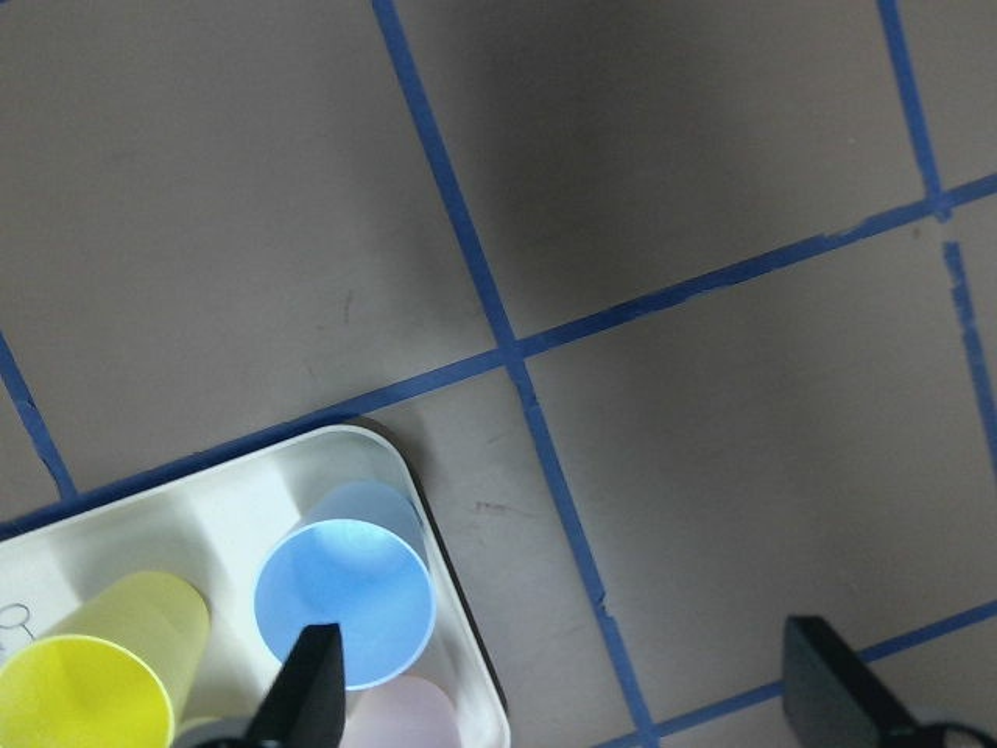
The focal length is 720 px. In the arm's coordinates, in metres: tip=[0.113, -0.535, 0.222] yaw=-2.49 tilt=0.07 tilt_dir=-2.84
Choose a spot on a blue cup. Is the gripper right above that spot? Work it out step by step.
Blue cup: at (348, 568)
Where the gripper would land: (499, 426)
Offset right in the image ≈ -0.082 m
Offset up in the image ≈ -0.073 m
Image right, in the arm's axes = (cos(yaw), sin(yaw)) = (cos(-2.49), sin(-2.49)) = (-0.795, -0.606)
Image up, in the arm's axes = (-sin(yaw), cos(yaw)) = (0.606, -0.795)
Move = offset right × image right + offset up × image up = -0.082 × (-0.795, -0.606) + (-0.073) × (0.606, -0.795) = (0.021, 0.108) m
Target = tip + move = (0.113, -0.535) + (0.021, 0.108) = (0.134, -0.427) m
Distance to move = √(0.021² + 0.108²) = 0.110 m
Lined up (within 0.02 m)? 0.110 ≥ 0.02, so no
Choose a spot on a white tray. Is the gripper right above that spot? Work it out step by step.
White tray: at (209, 525)
Where the gripper would land: (499, 426)
Offset right in the image ≈ -0.154 m
Offset up in the image ≈ -0.049 m
Image right, in the arm's axes = (cos(yaw), sin(yaw)) = (cos(-2.49), sin(-2.49)) = (-0.795, -0.606)
Image up, in the arm's axes = (-sin(yaw), cos(yaw)) = (0.606, -0.795)
Move = offset right × image right + offset up × image up = -0.154 × (-0.795, -0.606) + (-0.049) × (0.606, -0.795) = (0.093, 0.132) m
Target = tip + move = (0.113, -0.535) + (0.093, 0.132) = (0.206, -0.403) m
Distance to move = √(0.093² + 0.132²) = 0.161 m
Lined up (within 0.02 m)? 0.161 ≥ 0.02, so no
